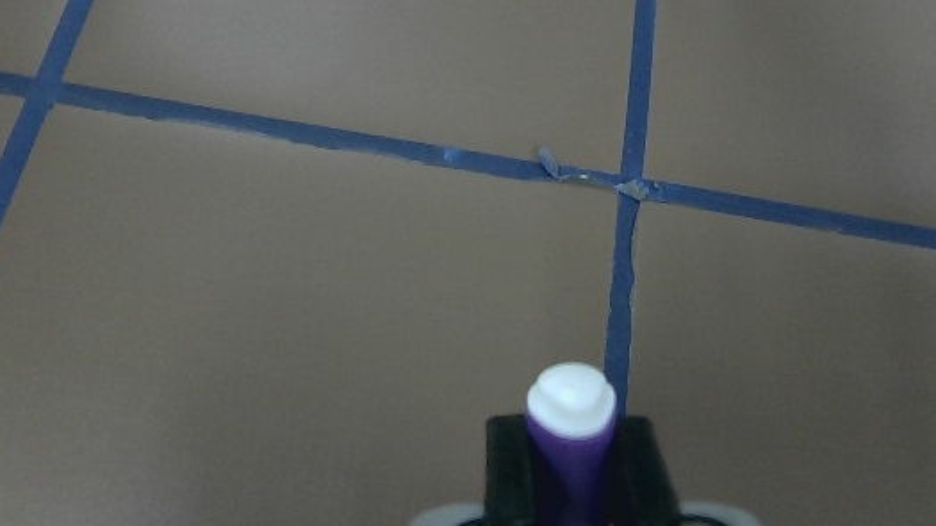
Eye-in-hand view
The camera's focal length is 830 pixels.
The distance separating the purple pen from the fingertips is 1.1 inches.
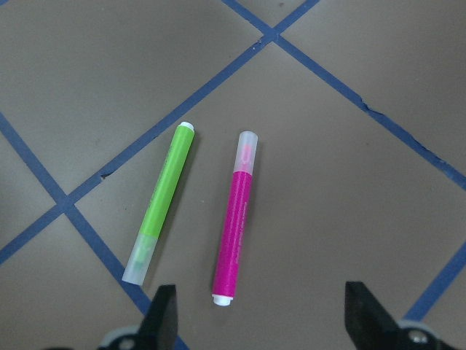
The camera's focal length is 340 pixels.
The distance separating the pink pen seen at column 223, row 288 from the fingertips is 3.1 inches.
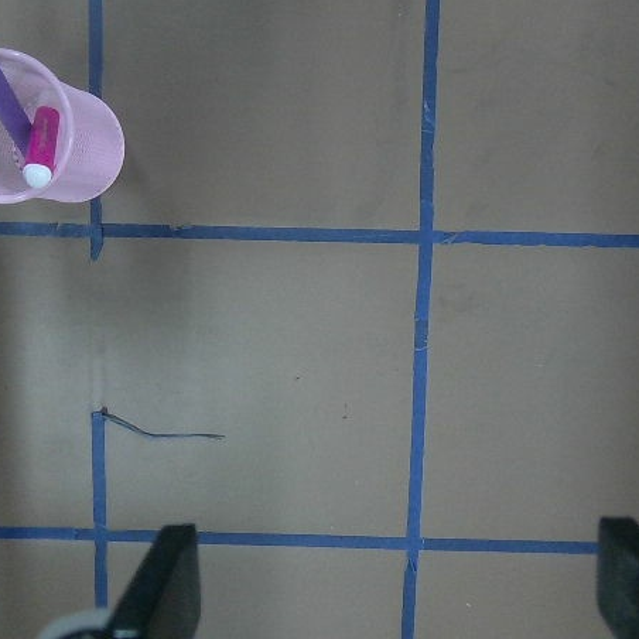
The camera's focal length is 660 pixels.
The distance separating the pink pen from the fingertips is 13.9 inches.
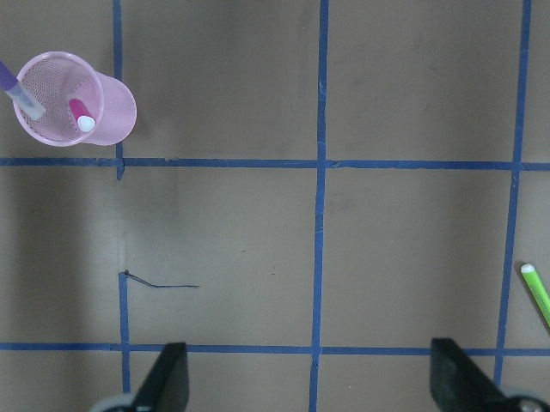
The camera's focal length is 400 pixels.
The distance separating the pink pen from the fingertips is 12.3 inches.
